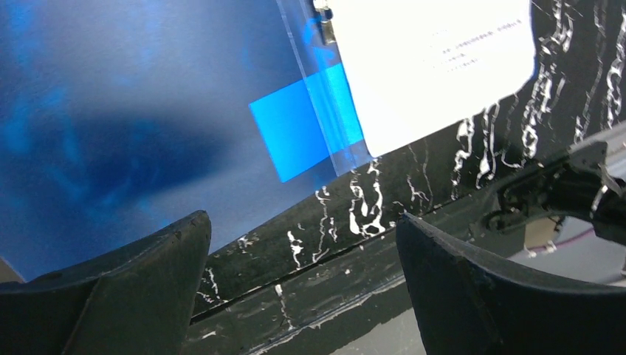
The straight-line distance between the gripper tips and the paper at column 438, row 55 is 23.9 centimeters.
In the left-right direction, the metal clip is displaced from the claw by 1.8 centimeters to the right.
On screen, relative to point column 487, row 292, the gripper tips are higher.
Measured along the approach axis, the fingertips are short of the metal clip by 17.1 centimeters.
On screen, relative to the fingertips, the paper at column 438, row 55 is higher.
